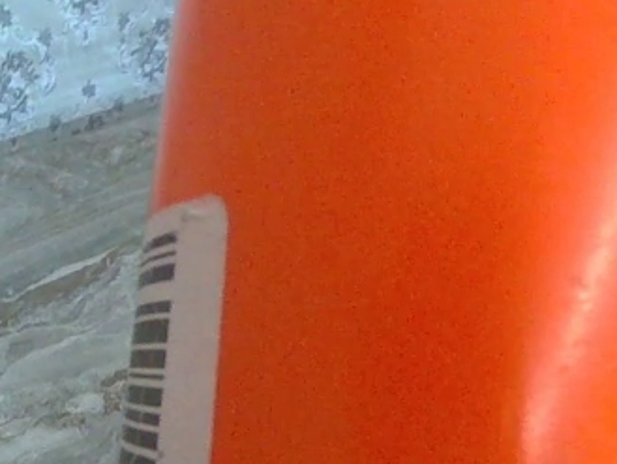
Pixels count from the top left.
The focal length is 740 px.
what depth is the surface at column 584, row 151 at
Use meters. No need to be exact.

0.05 m.

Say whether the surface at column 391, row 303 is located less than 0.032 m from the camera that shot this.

No.

